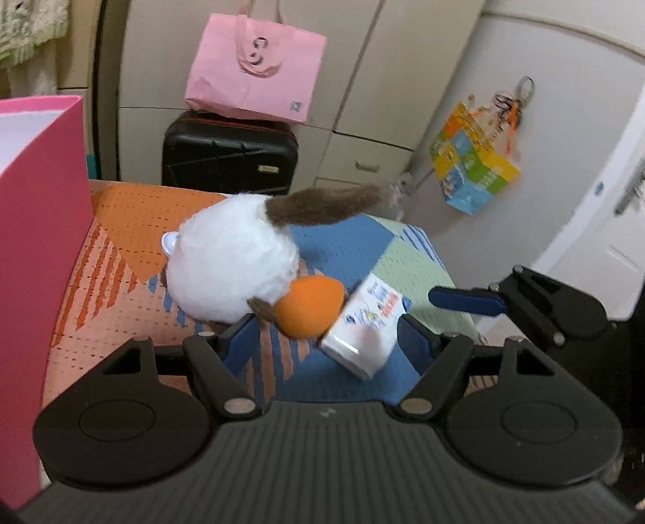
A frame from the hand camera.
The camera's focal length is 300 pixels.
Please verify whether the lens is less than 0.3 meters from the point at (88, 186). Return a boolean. True
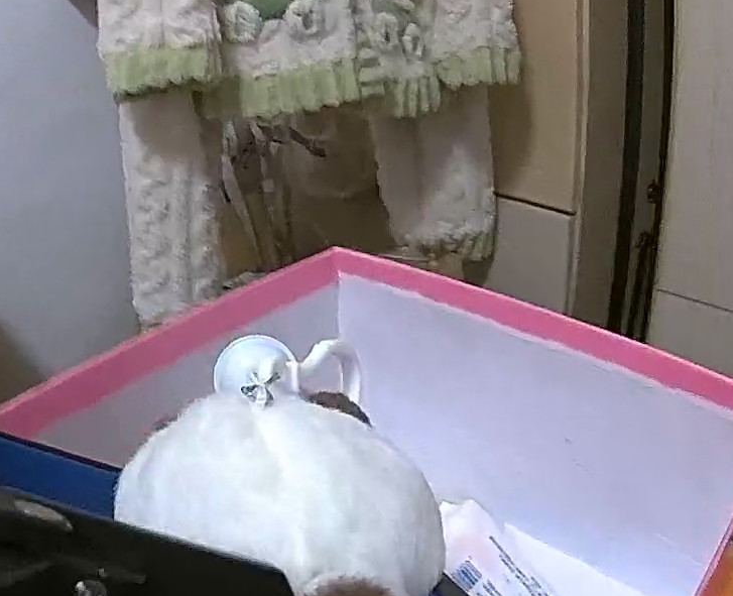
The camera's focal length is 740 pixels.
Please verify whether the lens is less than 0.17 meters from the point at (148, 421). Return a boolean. False
